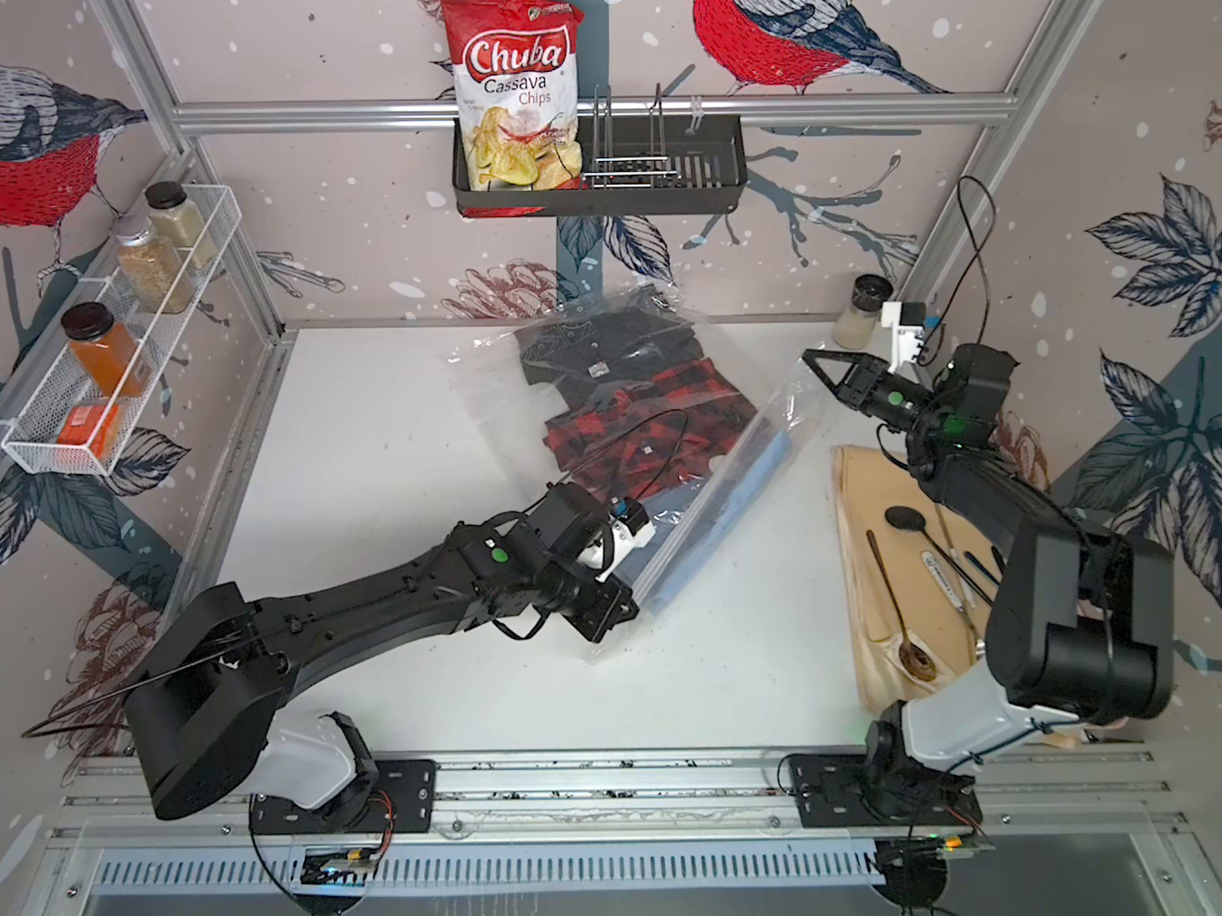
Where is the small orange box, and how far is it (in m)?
(84, 426), 0.679 m
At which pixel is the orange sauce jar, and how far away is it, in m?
(100, 343), 0.672 m
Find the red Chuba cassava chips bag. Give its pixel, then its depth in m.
(514, 59), 0.830 m
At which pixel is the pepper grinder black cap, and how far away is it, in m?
(869, 293), 1.123 m
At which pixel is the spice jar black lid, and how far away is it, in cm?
(163, 195), 81.5 cm
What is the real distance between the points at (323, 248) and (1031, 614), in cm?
109.9
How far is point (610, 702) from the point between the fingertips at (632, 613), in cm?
13.6
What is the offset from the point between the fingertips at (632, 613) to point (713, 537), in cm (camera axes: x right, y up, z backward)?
10.8, 7.8, -5.0
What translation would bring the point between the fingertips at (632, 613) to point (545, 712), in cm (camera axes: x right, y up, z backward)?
-10.4, -13.5, -3.4
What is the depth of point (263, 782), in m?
0.535
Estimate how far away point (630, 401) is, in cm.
108.3
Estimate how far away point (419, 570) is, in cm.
54.2
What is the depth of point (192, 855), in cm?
71.7
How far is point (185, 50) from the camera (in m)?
0.901
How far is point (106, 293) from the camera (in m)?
0.783
